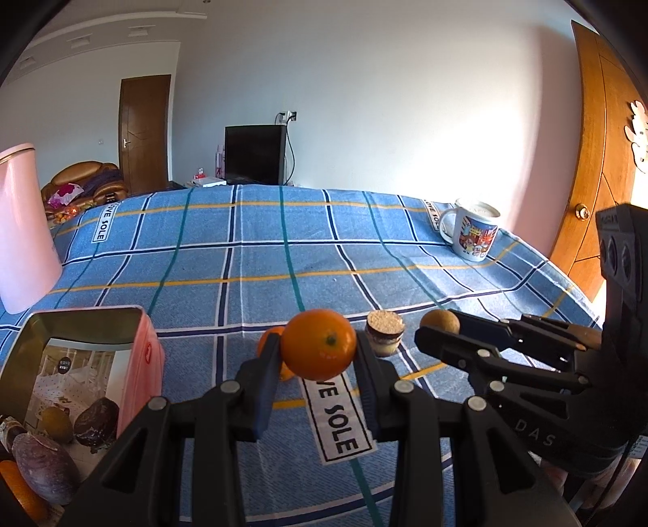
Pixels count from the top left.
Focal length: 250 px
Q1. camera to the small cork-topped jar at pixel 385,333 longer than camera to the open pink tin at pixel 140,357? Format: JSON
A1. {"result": true}

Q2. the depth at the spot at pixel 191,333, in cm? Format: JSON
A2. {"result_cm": 19.3}

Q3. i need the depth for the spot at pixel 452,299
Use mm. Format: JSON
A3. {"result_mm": 269}

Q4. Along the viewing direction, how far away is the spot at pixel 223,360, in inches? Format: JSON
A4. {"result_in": 6.9}

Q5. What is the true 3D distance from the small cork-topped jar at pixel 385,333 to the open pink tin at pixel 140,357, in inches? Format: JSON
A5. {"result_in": 6.9}

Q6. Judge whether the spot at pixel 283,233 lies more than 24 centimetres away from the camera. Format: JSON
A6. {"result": true}

